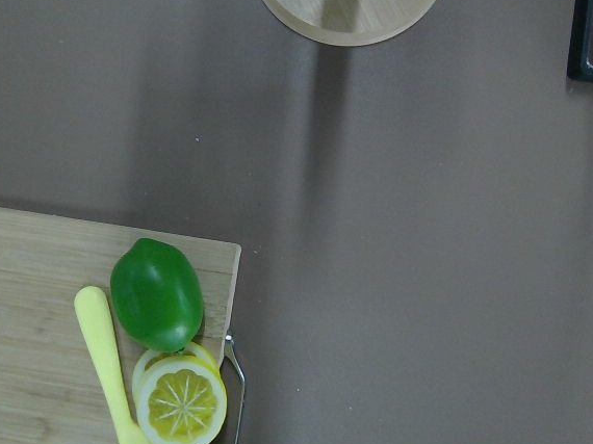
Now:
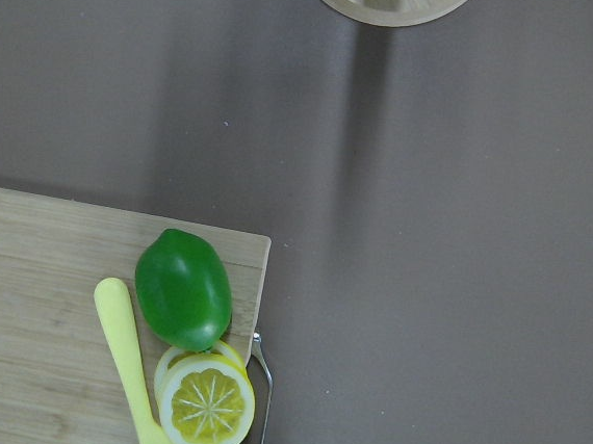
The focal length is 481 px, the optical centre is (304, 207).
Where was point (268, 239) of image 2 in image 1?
[239, 247]
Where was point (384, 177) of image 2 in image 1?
[346, 185]
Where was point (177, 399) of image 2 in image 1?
[153, 399]
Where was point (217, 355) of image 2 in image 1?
[191, 356]
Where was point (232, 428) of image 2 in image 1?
[206, 425]
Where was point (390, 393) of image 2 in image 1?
[357, 389]
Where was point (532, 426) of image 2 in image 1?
[492, 417]
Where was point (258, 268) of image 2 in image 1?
[229, 274]
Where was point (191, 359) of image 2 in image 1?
[167, 360]
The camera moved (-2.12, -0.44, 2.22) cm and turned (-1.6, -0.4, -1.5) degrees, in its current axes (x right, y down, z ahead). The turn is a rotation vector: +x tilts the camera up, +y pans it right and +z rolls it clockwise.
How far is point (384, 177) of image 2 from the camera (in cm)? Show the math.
Same point in image 1: (346, 185)
Lens distortion: small
Corrected for the turn = (346, 185) rotated by (1.6, 0.4, 1.5) degrees = (350, 173)
Parallax in x = 350 − 384 = -34 px
Pixels from centre = 350 − 304 = 46 px
Depth = (focal length × move right − pixels from centre × move ahead) ÷ parallax = (481 × (-2.12) − 46 × 2.22) ÷ (-34) = (-1019.72 − 102.12) ÷ (-34) = -1121.84 ÷ (-34) = 33.0 cm
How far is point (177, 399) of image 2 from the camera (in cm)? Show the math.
Same point in image 1: (153, 399)
Lens distortion: small
Corrected for the turn = (153, 399) rotated by (1.6, 0.4, 1.5) degrees = (154, 379)
Parallax in x = 154 − 177 = -23 px
Pixels from centre = 154 − 304 = -150 px
Depth = (focal length × move right − pixels from centre × move ahead) ÷ parallax = (481 × (-2.12) − (-150) × 2.22) ÷ (-23) = (-1019.72 − (-333)) ÷ (-23) = -686.72 ÷ (-23) = 29.9 cm
